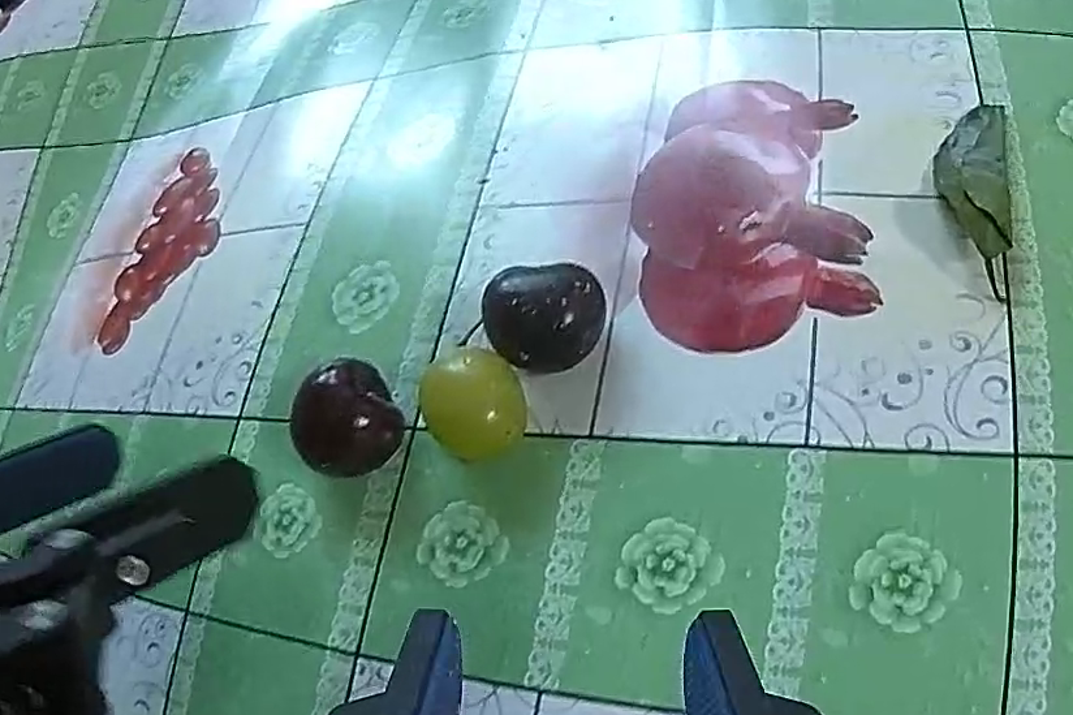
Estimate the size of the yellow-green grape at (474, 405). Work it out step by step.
True span ≈ 2.6 cm
Opposite edges: (447, 350), (498, 452)
Apparent span = √((498 − 447)² + (452 − 350)²) = 114 px
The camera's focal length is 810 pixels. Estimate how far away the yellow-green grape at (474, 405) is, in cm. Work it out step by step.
Depth = focal length × true span / apparent span = 810 × 2.6 / 114 = 18.5 cm
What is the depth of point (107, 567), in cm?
12.0
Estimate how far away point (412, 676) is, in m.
0.101
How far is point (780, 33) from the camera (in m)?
0.216
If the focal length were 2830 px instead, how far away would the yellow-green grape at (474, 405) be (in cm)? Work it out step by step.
Depth = focal length × true span / apparent span = 2830 × 2.6 / 114 = 64.5 cm
